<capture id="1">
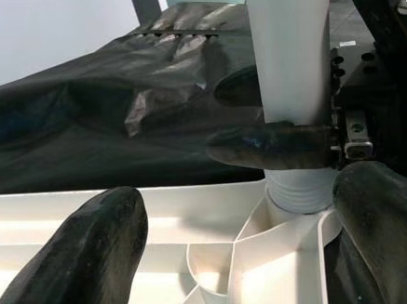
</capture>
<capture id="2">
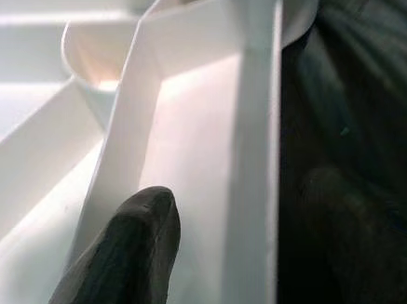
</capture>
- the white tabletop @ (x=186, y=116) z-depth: 0.179 meters
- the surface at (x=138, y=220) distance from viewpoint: 0.074 meters
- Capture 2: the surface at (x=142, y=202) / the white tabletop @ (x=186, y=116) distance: 0.099 meters
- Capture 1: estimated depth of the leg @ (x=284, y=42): 0.173 meters
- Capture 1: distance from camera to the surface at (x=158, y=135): 0.332 meters
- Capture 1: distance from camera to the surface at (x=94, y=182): 0.295 meters
